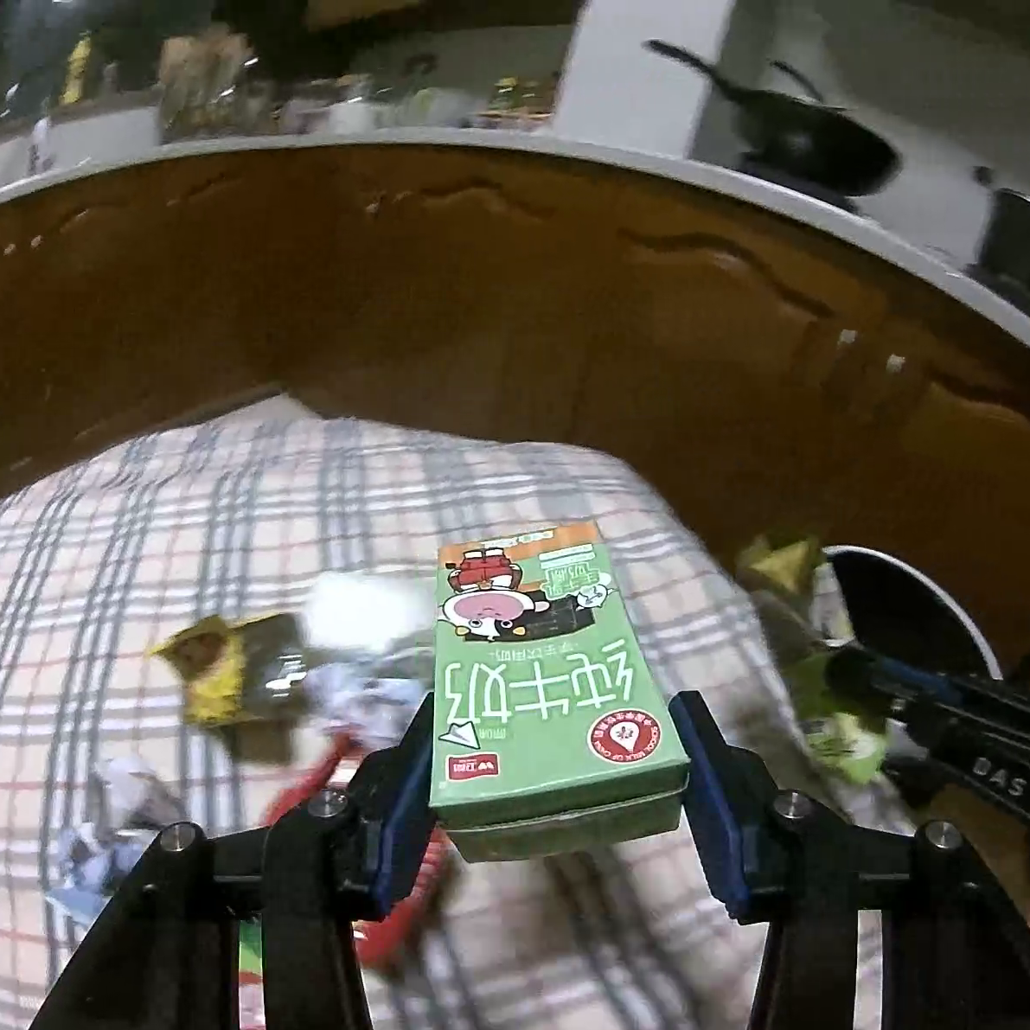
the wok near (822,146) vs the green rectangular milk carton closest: green rectangular milk carton
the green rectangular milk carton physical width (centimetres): 4
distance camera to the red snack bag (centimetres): 13
